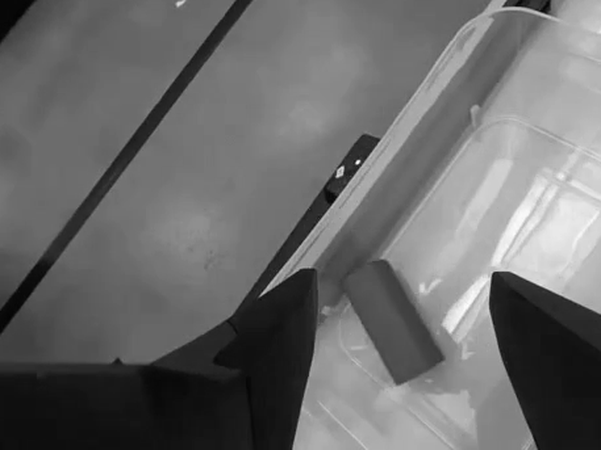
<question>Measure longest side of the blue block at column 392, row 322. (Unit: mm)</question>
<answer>63</answer>
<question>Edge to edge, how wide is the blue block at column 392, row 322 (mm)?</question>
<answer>30</answer>
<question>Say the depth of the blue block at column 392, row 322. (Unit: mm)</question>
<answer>217</answer>
